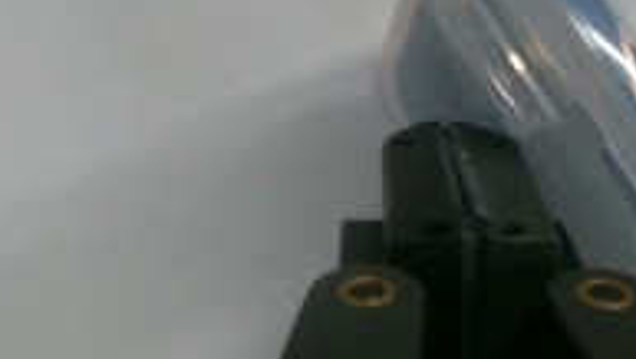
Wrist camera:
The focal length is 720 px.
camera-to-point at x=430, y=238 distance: 0.083 m
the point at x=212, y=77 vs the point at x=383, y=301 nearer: The point at x=383, y=301
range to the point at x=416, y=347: 0.067 m
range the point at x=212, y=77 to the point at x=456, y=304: 0.087 m
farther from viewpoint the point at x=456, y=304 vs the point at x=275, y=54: The point at x=275, y=54
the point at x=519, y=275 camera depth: 0.081 m
